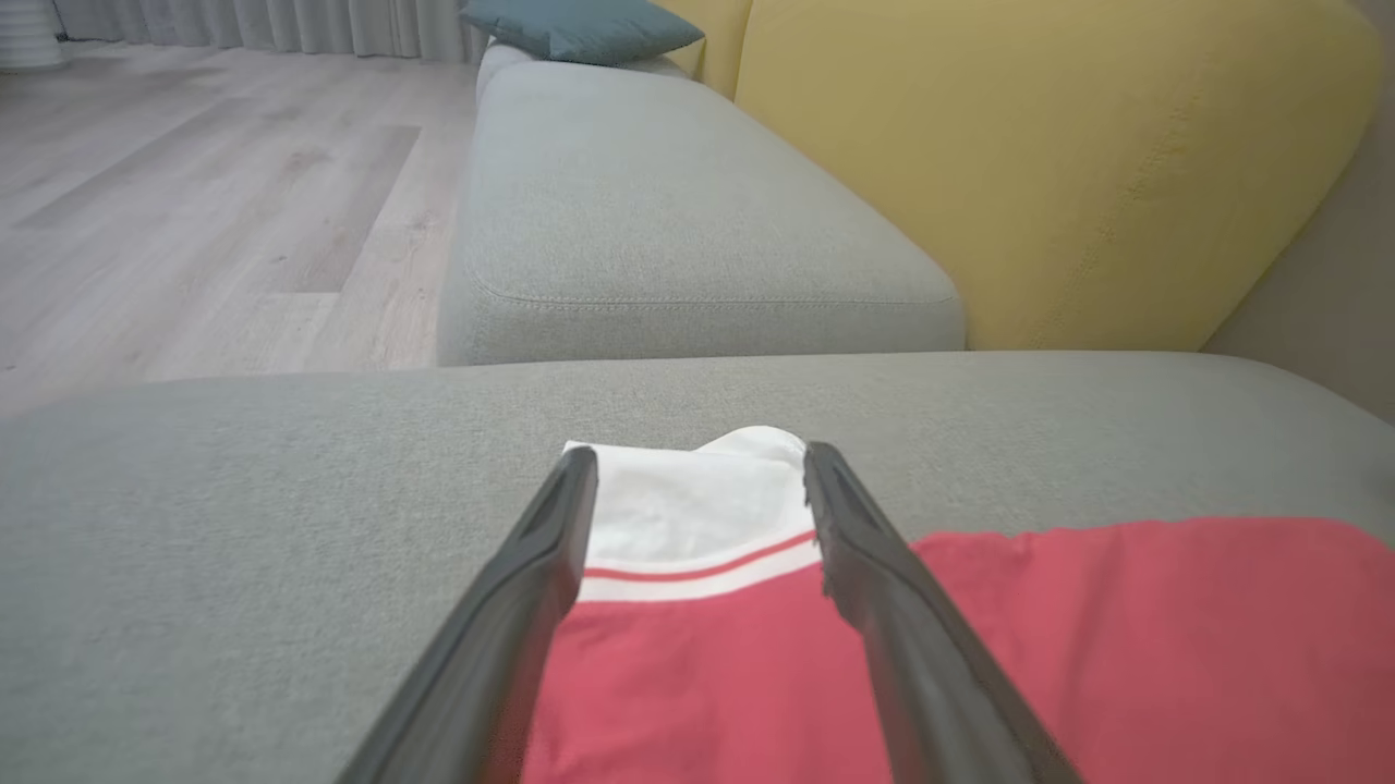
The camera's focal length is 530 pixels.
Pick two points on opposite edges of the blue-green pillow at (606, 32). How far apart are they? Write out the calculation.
Physical size ≈ 56.0 cm
Endpoints: (489, 32), (703, 32)
Apparent size = 703 - 489 = 214 px
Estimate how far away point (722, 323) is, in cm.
50.0
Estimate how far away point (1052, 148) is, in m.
0.537
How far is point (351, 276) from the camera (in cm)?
105.7
